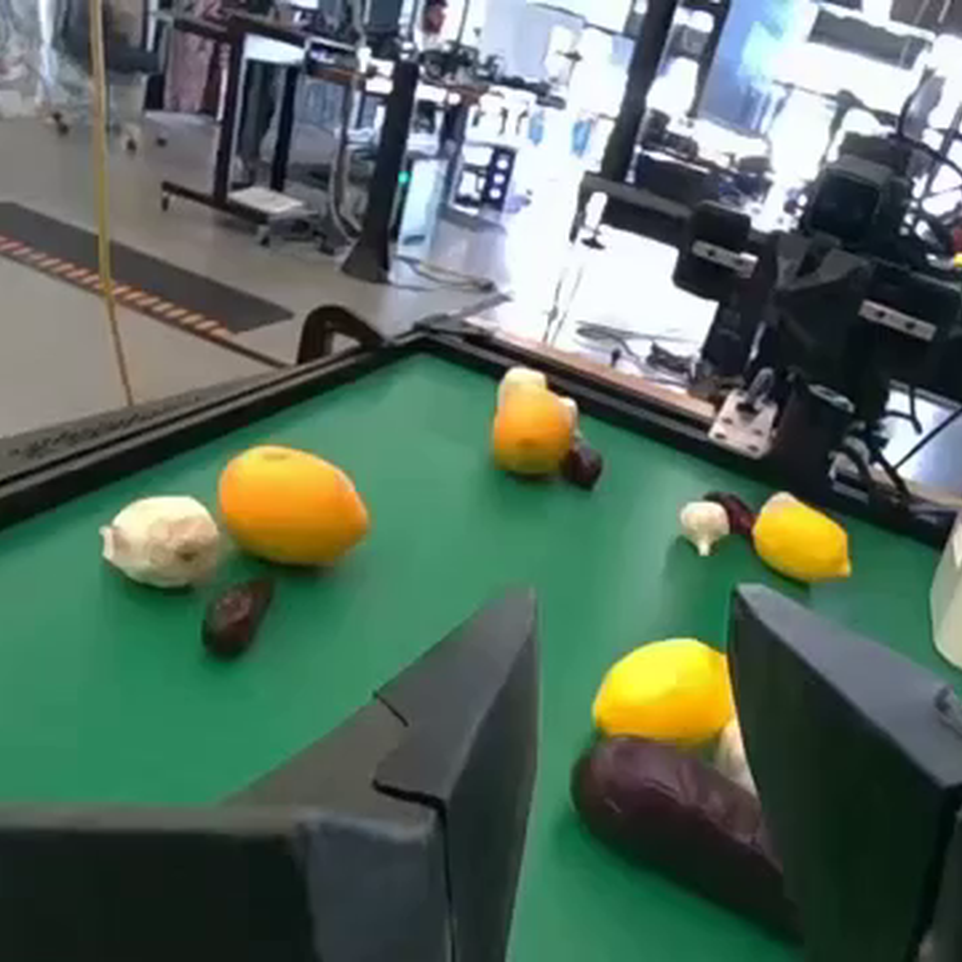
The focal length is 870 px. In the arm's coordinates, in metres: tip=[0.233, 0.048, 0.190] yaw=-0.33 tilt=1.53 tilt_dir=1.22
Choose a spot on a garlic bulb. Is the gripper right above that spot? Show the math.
Garlic bulb: at (158, 535)
Going straight down, the gripper lands: below the picture
Offset right in the picture: about -0.153 m
Offset up in the picture: about 0.257 m
Picture right, in the arm's axes = (cos(yaw), sin(yaw)) = (cos(-0.33), sin(-0.33)) = (0.946, -0.324)
Picture up, in the arm's axes = (-sin(yaw), cos(yaw)) = (0.324, 0.946)
Move = offset right * picture right + offset up * picture up = -0.153 * (0.946, -0.324) + 0.257 * (0.324, 0.946) = (-0.061, 0.293) m
New position = tip + move = (0.233, 0.048) + (-0.061, 0.293) = (0.172, 0.341) m
Distance to move = sqrt((-0.061)^2 + 0.293^2) = 0.299 m
Lined up (within 0.02 m)? 0.299 >= 0.02, so no
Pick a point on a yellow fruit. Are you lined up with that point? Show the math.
Yellow fruit: at (295, 517)
Going straight down, the gripper lands: below the picture
Offset right in the picture: about -0.102 m
Offset up in the picture: about 0.292 m
Picture right, in the arm's axes = (cos(yaw), sin(yaw)) = (cos(-0.33), sin(-0.33)) = (0.946, -0.324)
Picture up, in the arm's axes = (-sin(yaw), cos(yaw)) = (0.324, 0.946)
Move = offset right * picture right + offset up * picture up = -0.102 * (0.946, -0.324) + 0.292 * (0.324, 0.946) = (-0.002, 0.309) m
New position = tip + move = (0.233, 0.048) + (-0.002, 0.309) = (0.231, 0.357) m
Distance to move = sqrt((-0.002)^2 + 0.309^2) = 0.309 m
Lined up (within 0.02 m)? 0.309 >= 0.02, so no
